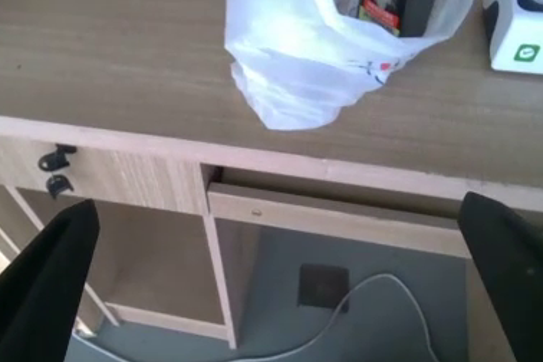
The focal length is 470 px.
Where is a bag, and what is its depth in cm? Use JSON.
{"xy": [332, 38], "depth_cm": 34.2}
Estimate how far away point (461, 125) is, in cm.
42.5
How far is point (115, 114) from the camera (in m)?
0.448
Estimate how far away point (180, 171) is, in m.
0.495
